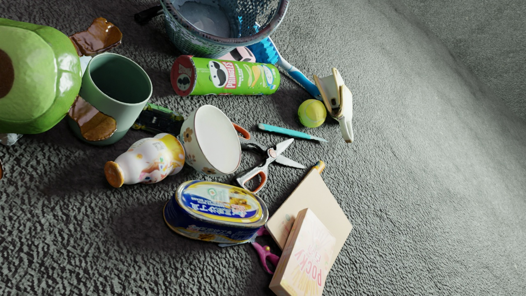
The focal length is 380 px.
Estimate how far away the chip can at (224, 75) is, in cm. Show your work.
Edges: (170, 75), (280, 76)
True size parallel to the image plane ≈ 21.5 cm
Size in the image = √((280 − 170)² + (76 − 75)²) = 110 px
Distance from the camera = focal length × true size ÷ size in the image = 380 × 21.5 ÷ 110 = 74.3 cm
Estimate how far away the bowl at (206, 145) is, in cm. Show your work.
Edges: (210, 104), (210, 175)
True size parallel to the image plane ≈ 11.1 cm
Size in the image = 175 − 104 = 71 px
Distance from the camera = focal length × true size ÷ size in the image = 380 × 11.1 ÷ 71 = 59.4 cm
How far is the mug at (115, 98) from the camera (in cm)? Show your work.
Edges: (129, 58), (87, 142)
True size parallel to the image plane ≈ 12.6 cm
Size in the image = √((129 − 87)² + (142 − 58)²) = 94 px
Distance from the camera = focal length × true size ÷ size in the image = 380 × 12.6 ÷ 94 = 50.9 cm
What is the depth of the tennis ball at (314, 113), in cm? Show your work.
Edges: (297, 113), (326, 113)
True size parallel to the image plane ≈ 6.6 cm
Size in the image = 326 − 297 = 29 px
Distance from the camera = focal length × true size ÷ size in the image = 380 × 6.6 ÷ 29 = 86.5 cm
